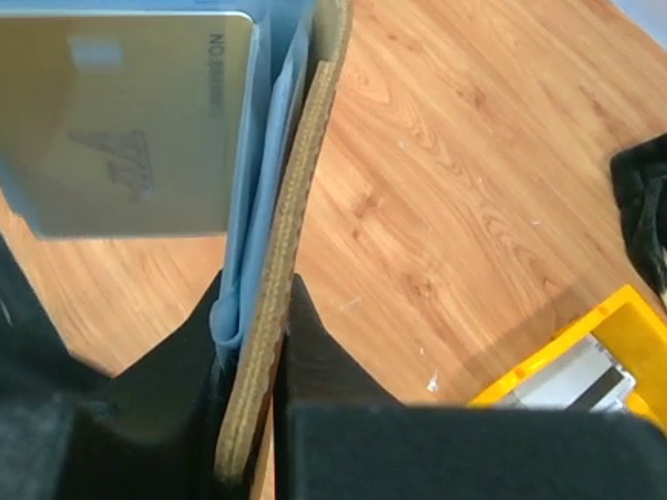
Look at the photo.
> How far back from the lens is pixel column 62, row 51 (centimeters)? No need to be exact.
approx. 11 centimeters
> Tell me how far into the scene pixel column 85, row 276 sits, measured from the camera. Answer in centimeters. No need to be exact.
approx. 54 centimeters
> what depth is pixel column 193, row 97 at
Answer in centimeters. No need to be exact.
approx. 12 centimeters
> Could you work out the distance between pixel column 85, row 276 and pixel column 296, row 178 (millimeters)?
approx. 487 millimeters
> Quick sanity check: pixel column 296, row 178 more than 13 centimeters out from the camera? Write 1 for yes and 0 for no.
0
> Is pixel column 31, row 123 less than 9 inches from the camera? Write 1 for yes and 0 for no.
1
